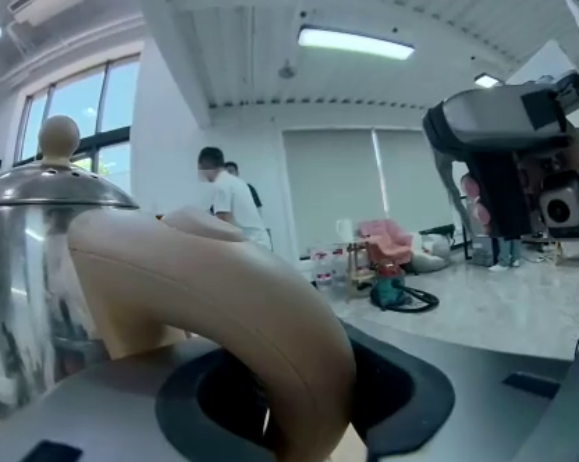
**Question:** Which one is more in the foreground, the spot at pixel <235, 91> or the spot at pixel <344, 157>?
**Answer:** The spot at pixel <235, 91> is closer.

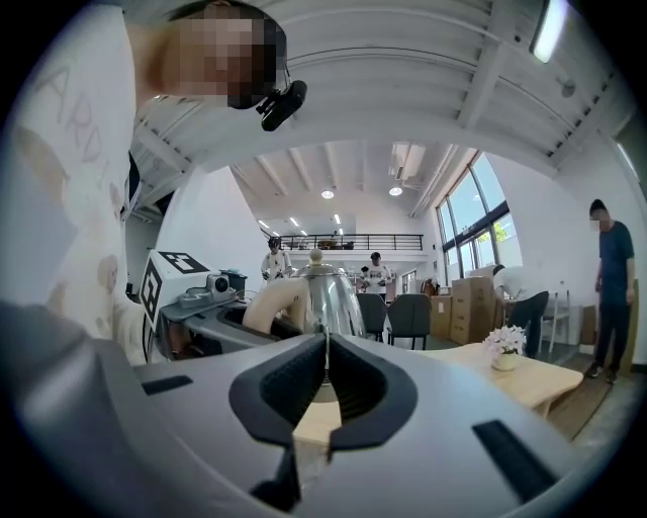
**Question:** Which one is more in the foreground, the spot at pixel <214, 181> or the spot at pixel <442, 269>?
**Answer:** The spot at pixel <214, 181> is closer.

